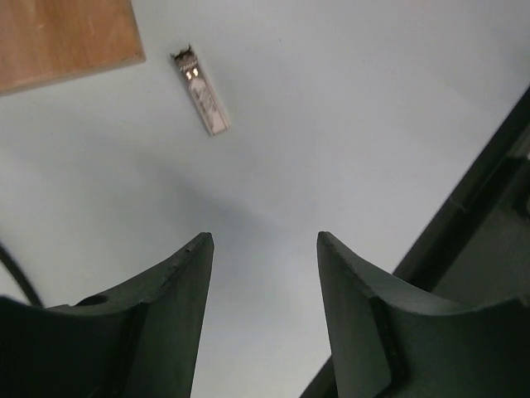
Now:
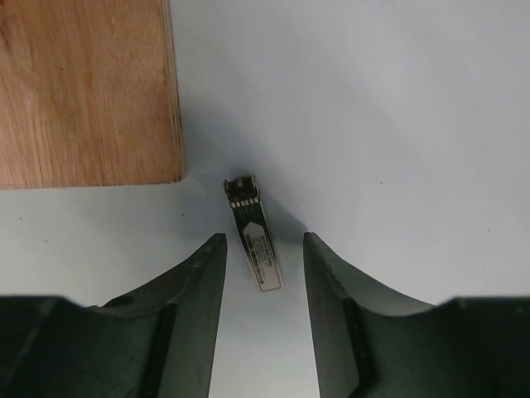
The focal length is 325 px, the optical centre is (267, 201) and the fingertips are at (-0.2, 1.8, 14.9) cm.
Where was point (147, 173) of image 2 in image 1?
[118, 52]
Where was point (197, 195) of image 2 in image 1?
[155, 68]
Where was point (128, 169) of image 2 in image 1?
[103, 51]
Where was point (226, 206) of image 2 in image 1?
[175, 71]
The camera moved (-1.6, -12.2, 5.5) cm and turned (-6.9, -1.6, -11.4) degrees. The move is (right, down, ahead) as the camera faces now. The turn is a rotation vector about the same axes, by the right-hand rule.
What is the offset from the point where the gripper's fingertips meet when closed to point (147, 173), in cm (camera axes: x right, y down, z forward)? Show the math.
Match in image 1: (118, 52)
Lens distortion: small
Corrected for the turn = (118, 52) rotated by (6.9, 1.6, 11.4) degrees = (157, -24)
Shift in y = -24 - 173 = -197 px
Pixels from centre = -24 - 201 = -225 px
Depth = (focal length * move down - pixels from centre * move ahead) / shift = (325 * (-12.2) - (-225) * 5.5) / (-197) = (-3965 - (-1237.5)) / (-197) = -2727.5 / (-197) = 13.8 cm
Right of the camera = (x - centre x) * depth / focal length = (147 - 267) * 13.8 / 325 = -5.1 cm
Down from the camera = (y - centre y) * depth / focal length = (173 - 201) * 13.8 / 325 = -1.2 cm
From the fingertips = (right, down, depth) - fingertips = (-5.1, -1.2, 13.8) - (-0.2, 1.8, 14.9) = (-4.9, -3.0, -1.1) cm
Between the fingers? no
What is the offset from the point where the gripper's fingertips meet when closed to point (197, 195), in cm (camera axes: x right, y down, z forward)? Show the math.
Match in image 1: (155, 68)
Lens distortion: small
Corrected for the turn = (155, 68) rotated by (6.9, 1.6, 11.4) degrees = (192, 1)
Shift in y = 1 - 195 = -194 px
Pixels from centre = 1 - 201 = -200 px
Depth = (focal length * move down - pixels from centre * move ahead) / shift = (325 * (-12.2) - (-200) * 5.5) / (-194) = (-3965 - (-1100)) / (-194) = -2865 / (-194) = 14.8 cm
Right of the camera = (x - centre x) * depth / focal length = (197 - 267) * 14.8 / 325 = -3.2 cm
Down from the camera = (y - centre y) * depth / focal length = (195 - 201) * 14.8 / 325 = -0.3 cm
From the fingertips = (right, down, depth) - fingertips = (-3.2, -0.3, 14.8) - (-0.2, 1.8, 14.9) = (-3.0, -2.1, -0.1) cm
Between the fingers? maybe
